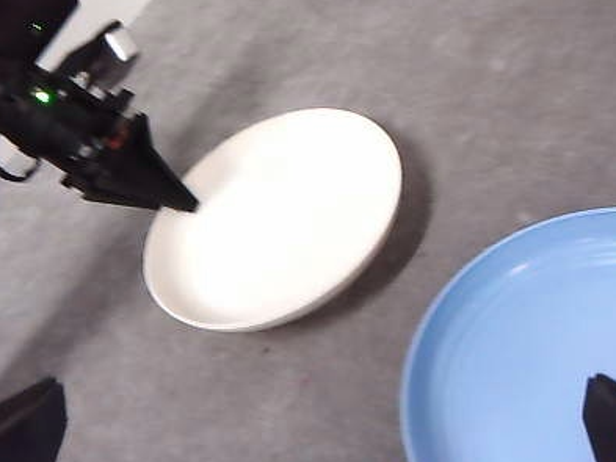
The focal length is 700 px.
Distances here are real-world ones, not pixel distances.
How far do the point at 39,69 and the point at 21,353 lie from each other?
0.248 meters

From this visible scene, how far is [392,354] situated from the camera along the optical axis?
16.44 inches

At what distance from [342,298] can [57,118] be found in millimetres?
223

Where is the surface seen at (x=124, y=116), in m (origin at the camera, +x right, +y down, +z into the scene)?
(-0.130, -0.081, 0.504)

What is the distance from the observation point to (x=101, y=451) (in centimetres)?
49.0

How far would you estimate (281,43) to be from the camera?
667mm

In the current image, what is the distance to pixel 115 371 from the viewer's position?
0.529 m

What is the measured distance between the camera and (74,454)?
0.502m

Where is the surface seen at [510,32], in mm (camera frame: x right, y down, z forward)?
(150, -148, 523)

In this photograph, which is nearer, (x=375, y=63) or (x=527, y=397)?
(x=527, y=397)

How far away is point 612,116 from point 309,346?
238mm

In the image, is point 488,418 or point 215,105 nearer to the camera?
point 488,418

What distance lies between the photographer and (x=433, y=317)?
0.386 m

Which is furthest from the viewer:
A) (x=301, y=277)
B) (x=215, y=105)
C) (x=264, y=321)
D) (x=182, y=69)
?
(x=182, y=69)

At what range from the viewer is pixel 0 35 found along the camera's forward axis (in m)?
0.455

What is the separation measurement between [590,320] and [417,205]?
0.471ft

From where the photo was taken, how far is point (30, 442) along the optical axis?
0.111 meters

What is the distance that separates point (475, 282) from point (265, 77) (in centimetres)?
33.3

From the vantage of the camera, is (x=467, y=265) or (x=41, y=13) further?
(x=41, y=13)

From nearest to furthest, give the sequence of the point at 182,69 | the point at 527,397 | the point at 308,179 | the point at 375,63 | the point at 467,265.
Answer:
the point at 527,397
the point at 467,265
the point at 308,179
the point at 375,63
the point at 182,69

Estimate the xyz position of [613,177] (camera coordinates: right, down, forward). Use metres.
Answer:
(0.179, -0.031, 0.412)

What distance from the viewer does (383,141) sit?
468 millimetres

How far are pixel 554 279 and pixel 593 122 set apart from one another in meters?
0.119
